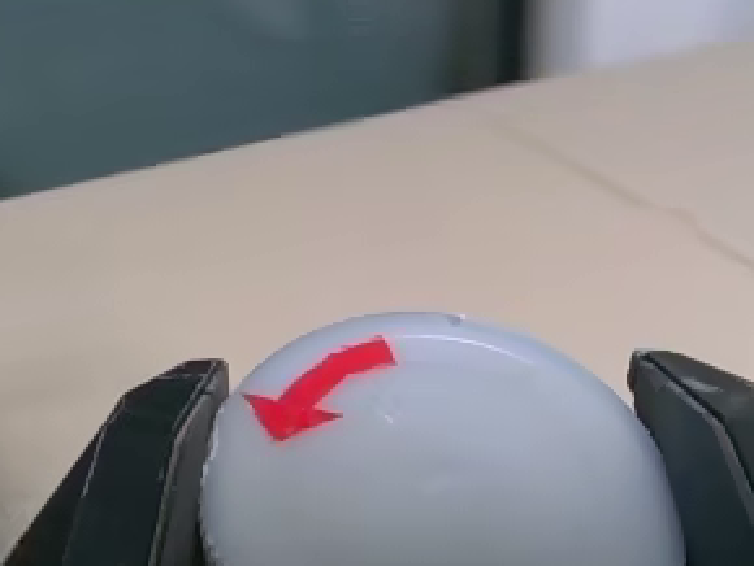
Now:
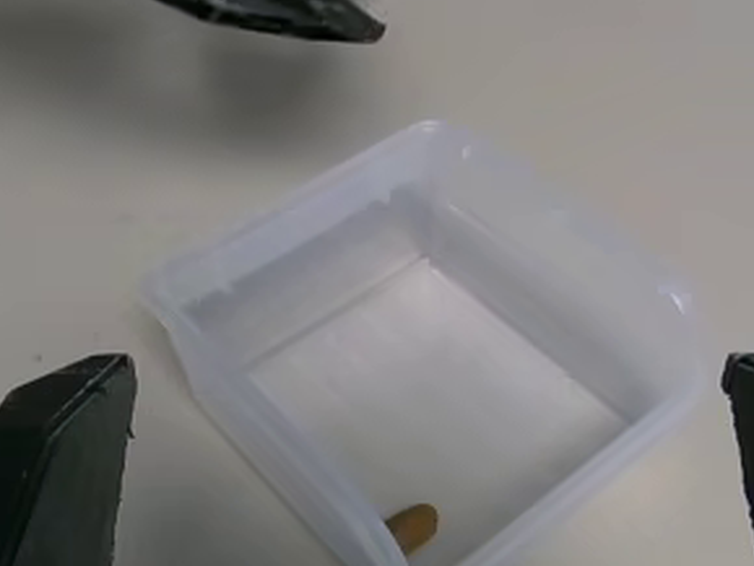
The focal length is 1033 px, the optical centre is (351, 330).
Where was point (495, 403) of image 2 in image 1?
out of view
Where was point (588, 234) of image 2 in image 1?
out of view
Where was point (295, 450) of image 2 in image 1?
out of view
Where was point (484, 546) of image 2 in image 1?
out of view
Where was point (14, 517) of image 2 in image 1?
on the gripper
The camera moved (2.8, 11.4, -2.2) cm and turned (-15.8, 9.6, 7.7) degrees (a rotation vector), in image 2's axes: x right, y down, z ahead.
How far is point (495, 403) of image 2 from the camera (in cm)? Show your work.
Match in image 1: out of view, so can't triangulate
Depth by eye ≈ 28.6 cm
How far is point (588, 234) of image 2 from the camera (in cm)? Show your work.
Match in image 1: out of view, so can't triangulate
Depth by eye ≈ 29.6 cm
